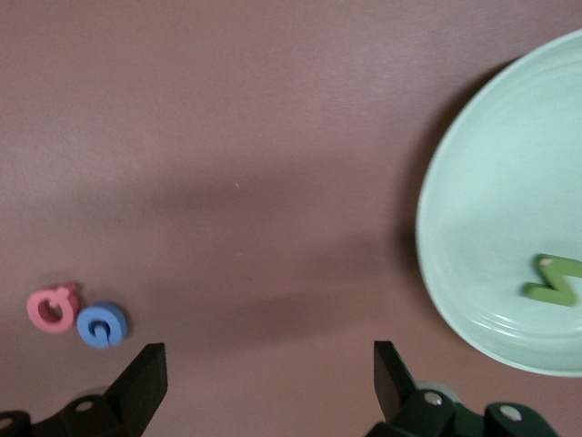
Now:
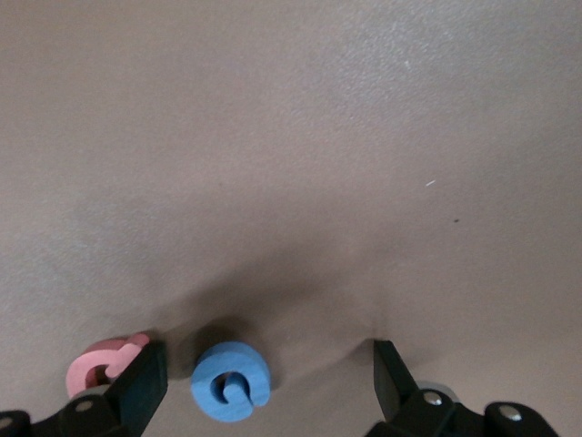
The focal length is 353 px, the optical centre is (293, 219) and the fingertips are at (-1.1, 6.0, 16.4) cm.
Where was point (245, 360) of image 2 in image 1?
[111, 316]
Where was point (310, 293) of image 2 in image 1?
[161, 289]
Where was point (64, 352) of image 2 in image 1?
[19, 287]
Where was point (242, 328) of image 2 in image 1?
[118, 296]
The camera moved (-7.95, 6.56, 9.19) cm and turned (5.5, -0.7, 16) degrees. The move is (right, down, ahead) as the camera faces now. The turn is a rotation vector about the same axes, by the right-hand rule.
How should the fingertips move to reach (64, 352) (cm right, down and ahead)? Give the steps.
In image 1: (19, 287)
Lens distortion: small
Without the rotation = (19, 287) rotated by (-5.5, 0.7, -16) degrees = (51, 397)
Disparity in y = 397 - 352 = 45 px
Pixels from centre = 397 - 219 = 178 px
Depth = (focal length · move down - pixels from centre · move ahead) / disparity = (353 · 6.56 - 178 · 9.19) / 45 = (2315.68 - 1635.82) / 45 = 679.86 / 45 = 15.1 cm
Right of the camera ≈ -9.9 cm
Down from the camera ≈ 5.8 cm
From the fingertips = (right, down, depth) - fingertips = (-9.9, 5.8, 15.1) - (-1.1, 6.0, 16.4) = (-8.8, -0.2, -1.3) cm
Between the fingers? no
